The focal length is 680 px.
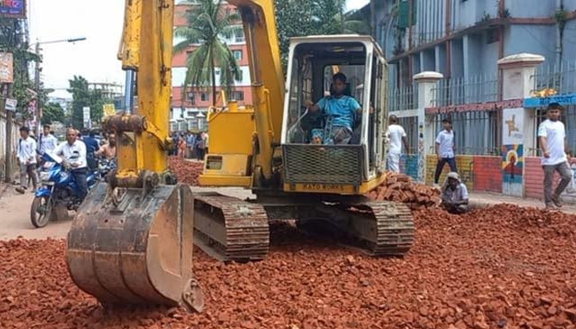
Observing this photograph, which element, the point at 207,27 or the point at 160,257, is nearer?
the point at 160,257

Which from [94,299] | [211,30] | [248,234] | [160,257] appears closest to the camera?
[160,257]

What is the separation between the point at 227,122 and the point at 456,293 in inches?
156

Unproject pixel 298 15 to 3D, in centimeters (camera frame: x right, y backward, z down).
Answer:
(46, -3009, -662)

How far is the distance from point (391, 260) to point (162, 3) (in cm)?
366

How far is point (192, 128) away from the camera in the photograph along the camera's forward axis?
54312mm

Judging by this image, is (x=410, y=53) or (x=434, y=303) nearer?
(x=434, y=303)

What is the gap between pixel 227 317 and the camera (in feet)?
15.8

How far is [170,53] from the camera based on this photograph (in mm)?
5742

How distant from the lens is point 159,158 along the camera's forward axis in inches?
218

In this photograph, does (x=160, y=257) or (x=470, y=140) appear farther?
(x=470, y=140)

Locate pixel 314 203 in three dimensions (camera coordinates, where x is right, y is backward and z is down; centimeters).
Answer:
(32, -816, 47)

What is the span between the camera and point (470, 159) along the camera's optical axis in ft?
51.2

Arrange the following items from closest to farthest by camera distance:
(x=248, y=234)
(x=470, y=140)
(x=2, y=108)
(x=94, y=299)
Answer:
1. (x=94, y=299)
2. (x=248, y=234)
3. (x=470, y=140)
4. (x=2, y=108)

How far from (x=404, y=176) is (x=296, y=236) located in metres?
4.16

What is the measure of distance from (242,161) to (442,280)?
9.95ft

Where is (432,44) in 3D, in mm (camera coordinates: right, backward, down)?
(5308, -24969, -4401)

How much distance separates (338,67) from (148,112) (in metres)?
3.49

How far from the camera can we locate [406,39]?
93.3 ft

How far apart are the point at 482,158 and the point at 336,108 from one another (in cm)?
831

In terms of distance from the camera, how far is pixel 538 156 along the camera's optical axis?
1332 cm

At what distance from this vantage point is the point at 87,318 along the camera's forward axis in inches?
189

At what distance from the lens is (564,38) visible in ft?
63.7
